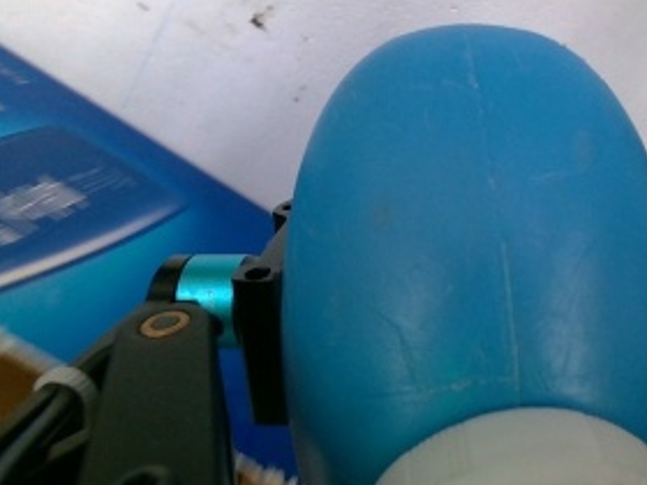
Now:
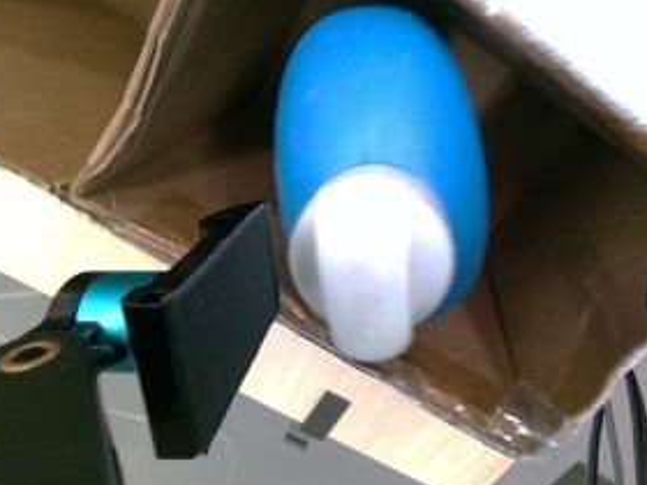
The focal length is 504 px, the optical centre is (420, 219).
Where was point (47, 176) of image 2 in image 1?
out of view
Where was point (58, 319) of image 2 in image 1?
on the gripper
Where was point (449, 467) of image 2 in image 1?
out of view
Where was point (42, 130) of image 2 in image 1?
out of view
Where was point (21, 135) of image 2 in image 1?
out of view
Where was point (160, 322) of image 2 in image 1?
on the gripper
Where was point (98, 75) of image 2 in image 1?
out of view
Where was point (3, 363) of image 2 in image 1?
on the gripper
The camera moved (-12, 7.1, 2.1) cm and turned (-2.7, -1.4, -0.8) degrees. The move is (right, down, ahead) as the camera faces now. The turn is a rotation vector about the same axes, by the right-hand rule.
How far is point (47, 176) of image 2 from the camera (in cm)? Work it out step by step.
Same point in image 1: out of view, so can't triangulate
Depth by eye ≈ 12.7 cm
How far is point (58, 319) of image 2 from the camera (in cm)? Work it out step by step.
Same point in image 1: it moves with the camera, so can't triangulate
Depth by eye ≈ 7.5 cm
